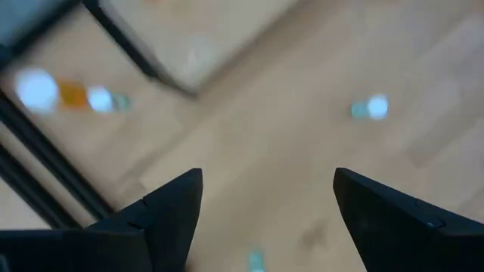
### side-to-side offset of the white round cap at pixel (379, 100) from fingertips
right: 169 mm

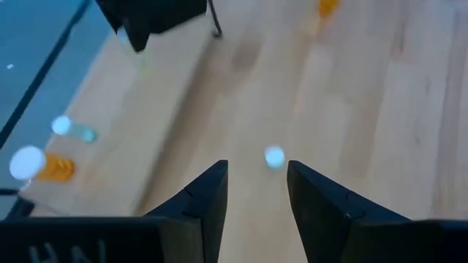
### side-to-side offset of the white round cap at pixel (273, 152) from fingertips
right: 43 mm

